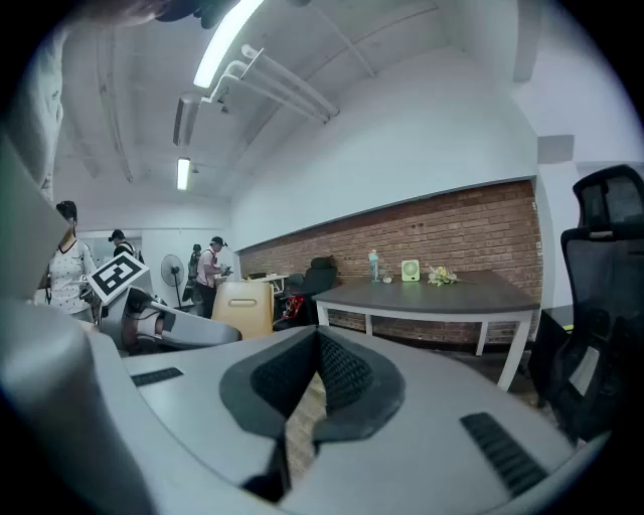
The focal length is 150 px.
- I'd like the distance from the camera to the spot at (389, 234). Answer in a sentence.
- The distance between the lens and the spot at (389, 234) is 55.8 in.
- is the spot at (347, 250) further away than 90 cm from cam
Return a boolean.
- true
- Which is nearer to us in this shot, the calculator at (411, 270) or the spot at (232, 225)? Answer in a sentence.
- Looking at the calculator at (411, 270) and the spot at (232, 225), the camera sits closer to the calculator at (411, 270).
